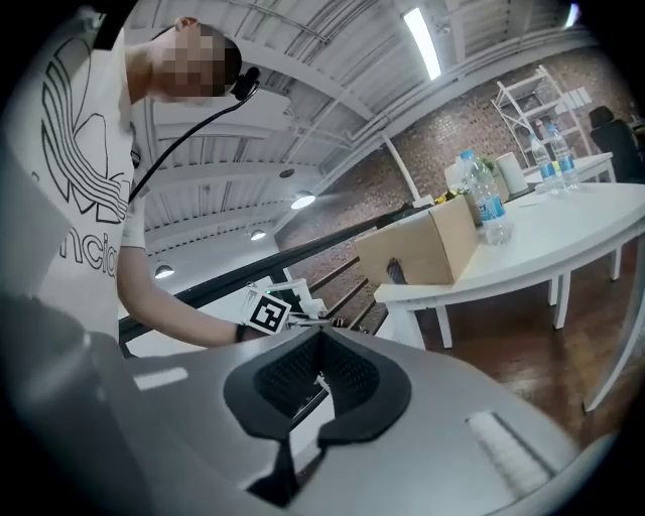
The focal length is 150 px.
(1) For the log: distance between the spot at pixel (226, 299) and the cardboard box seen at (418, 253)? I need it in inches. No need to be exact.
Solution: That's roughly 176 inches.
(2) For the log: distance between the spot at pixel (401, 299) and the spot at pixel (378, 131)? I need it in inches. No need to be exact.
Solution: That's roughly 127 inches.
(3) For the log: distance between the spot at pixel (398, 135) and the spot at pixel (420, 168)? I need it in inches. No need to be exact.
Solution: That's roughly 30 inches.
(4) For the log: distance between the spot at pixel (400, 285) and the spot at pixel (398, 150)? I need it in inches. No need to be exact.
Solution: That's roughly 120 inches.
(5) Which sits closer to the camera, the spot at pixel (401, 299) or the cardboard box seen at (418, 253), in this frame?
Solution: Closer: the cardboard box seen at (418, 253)
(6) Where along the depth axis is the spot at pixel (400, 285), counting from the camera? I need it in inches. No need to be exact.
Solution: The spot at pixel (400, 285) sits about 13 inches away.
